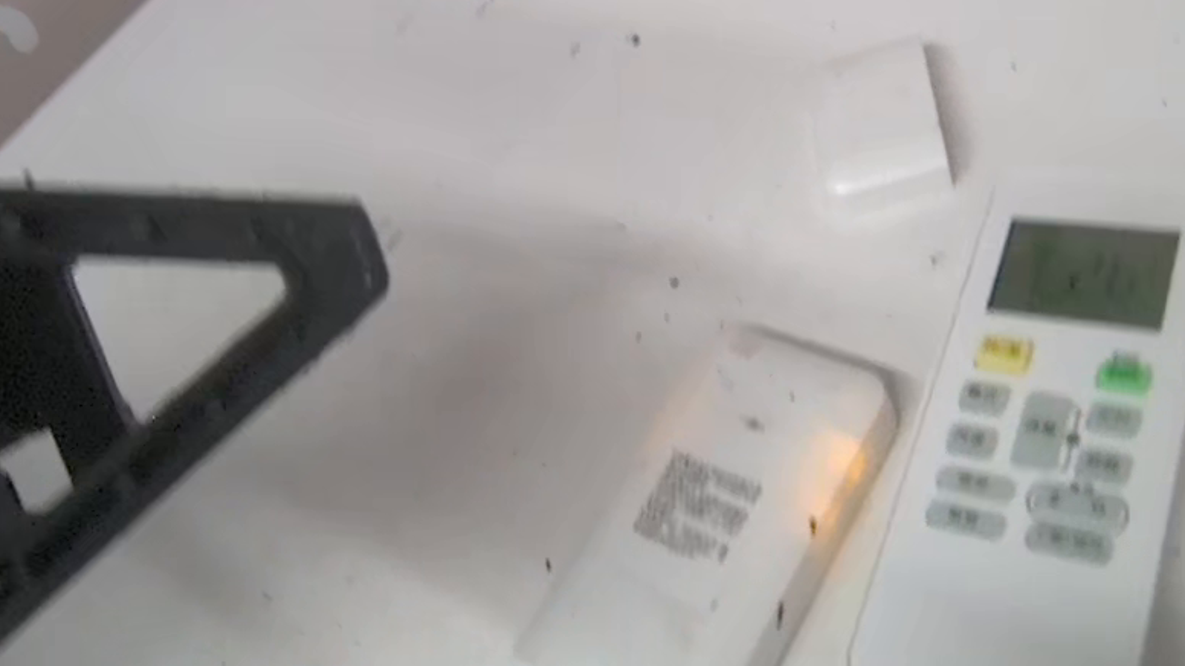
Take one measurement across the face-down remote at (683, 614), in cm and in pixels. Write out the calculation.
True span ~ 5.1 cm
Endpoints: (577, 561), (779, 662)
Span in the image = sqrt((779 - 577)**2 + (662 - 561)**2) = 226 px
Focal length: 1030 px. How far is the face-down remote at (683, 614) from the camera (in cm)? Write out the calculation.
Depth = focal length * true span / span in the image = 1030 * 5.1 / 226 = 23.2 cm
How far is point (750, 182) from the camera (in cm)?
31.4
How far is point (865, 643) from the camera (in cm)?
20.7
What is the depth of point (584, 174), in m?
0.342
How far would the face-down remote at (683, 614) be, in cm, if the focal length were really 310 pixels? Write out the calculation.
Depth = focal length * true span / span in the image = 310 * 5.1 / 226 = 7.0 cm
